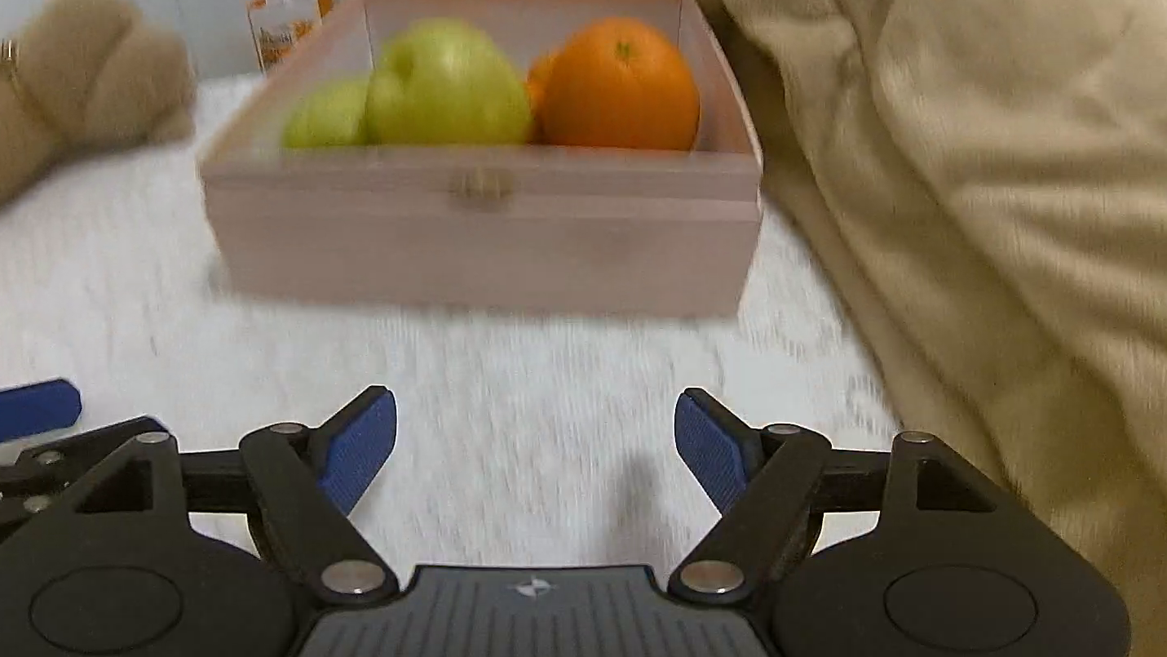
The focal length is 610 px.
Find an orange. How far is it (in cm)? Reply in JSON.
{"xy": [623, 88], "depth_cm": 22.3}
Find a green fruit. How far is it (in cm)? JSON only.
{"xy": [442, 81], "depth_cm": 20.7}
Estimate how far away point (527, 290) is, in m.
0.22
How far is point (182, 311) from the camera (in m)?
0.23
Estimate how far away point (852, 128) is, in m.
0.23
